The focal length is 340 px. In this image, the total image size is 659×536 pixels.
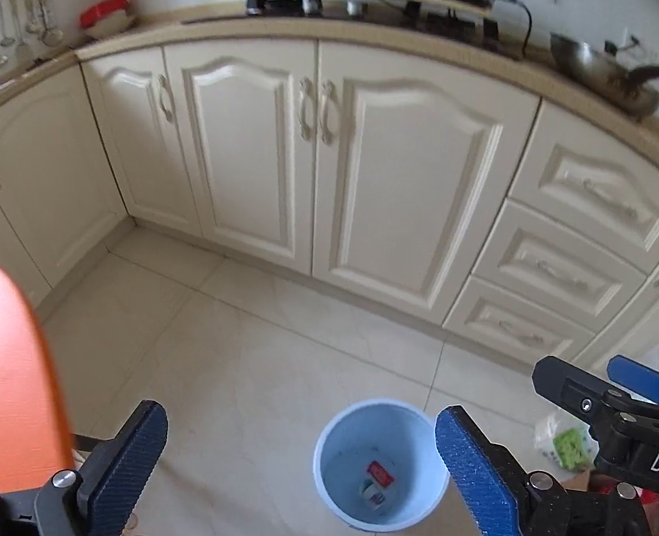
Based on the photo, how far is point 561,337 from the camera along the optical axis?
0.783m

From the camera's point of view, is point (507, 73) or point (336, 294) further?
point (336, 294)

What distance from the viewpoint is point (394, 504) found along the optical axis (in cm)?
66.7

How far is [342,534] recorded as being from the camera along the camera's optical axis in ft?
2.106

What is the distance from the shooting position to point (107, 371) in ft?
2.860

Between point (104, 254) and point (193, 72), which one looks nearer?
point (193, 72)

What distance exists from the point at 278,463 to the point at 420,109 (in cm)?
84.0

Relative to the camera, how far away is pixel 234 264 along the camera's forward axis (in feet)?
3.897

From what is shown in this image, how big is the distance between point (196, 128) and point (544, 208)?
839 mm

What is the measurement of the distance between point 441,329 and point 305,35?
85.5 cm

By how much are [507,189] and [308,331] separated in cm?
67.9

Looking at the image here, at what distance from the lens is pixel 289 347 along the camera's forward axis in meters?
0.986

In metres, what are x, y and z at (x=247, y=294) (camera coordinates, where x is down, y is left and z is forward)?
(0.082, 0.264, 1.107)

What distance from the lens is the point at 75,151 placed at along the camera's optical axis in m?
0.897

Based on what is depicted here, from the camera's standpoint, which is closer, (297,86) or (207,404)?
(297,86)

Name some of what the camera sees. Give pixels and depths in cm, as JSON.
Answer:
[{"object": "green-and-white packet", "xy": [371, 495], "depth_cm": 69.4}, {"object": "bin", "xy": [381, 464], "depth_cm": 75.1}]

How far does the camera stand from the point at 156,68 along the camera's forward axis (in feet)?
2.369

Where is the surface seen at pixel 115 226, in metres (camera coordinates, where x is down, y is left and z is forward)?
(-0.187, 0.834, 1.193)
